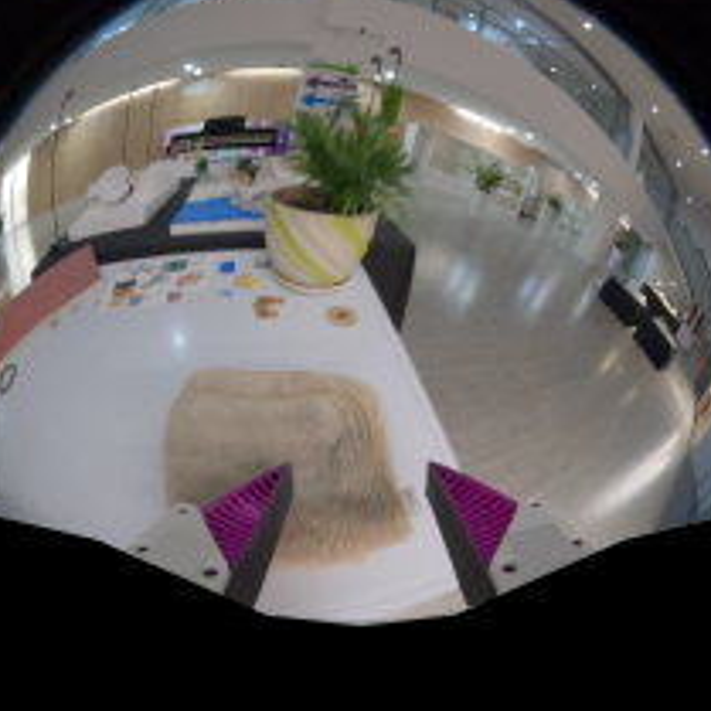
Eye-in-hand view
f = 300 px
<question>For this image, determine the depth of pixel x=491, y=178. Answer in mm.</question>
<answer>3813 mm</answer>
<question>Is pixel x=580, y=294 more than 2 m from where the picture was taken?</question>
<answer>yes</answer>
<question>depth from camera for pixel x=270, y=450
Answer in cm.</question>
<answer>23.5 cm</answer>
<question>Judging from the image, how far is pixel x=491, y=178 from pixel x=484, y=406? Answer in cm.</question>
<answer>416.6 cm</answer>
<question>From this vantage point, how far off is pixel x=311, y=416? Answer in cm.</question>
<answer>26.9 cm</answer>
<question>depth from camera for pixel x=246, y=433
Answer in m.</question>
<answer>0.240 m</answer>
